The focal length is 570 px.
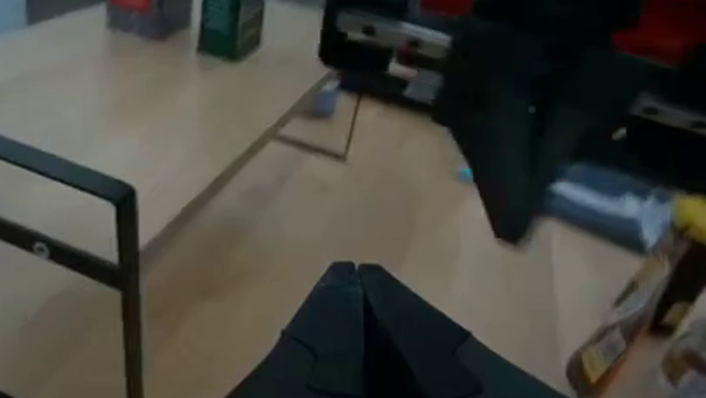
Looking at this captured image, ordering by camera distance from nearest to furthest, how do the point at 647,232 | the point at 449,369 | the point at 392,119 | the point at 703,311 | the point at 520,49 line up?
the point at 449,369 → the point at 520,49 → the point at 703,311 → the point at 647,232 → the point at 392,119

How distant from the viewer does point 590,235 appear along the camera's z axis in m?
0.578

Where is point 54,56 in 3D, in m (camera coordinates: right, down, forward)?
(-0.184, -0.088, 0.333)

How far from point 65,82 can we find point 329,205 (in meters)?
0.265

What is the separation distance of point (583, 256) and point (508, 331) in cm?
15.7

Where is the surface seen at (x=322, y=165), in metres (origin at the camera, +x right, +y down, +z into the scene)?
(-0.033, -0.034, 0.580)

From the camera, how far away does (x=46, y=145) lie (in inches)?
9.95

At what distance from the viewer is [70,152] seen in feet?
0.829

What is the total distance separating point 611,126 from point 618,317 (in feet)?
0.682

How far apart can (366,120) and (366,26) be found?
1.502 ft

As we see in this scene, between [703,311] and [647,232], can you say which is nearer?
[703,311]

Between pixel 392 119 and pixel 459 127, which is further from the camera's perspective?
pixel 392 119

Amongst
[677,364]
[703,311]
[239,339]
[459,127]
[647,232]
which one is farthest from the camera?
[647,232]

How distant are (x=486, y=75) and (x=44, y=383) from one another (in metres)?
0.285

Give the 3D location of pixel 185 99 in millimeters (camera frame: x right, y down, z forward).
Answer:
(-99, -58, 323)

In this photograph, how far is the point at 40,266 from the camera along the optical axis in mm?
378

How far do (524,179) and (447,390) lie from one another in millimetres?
140

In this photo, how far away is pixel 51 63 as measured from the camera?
32.5 centimetres

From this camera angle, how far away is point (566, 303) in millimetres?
476

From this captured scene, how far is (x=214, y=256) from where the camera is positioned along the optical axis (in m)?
0.426

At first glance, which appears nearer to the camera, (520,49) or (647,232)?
(520,49)

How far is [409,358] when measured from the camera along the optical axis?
2.76 inches

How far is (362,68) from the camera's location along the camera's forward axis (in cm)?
25.1
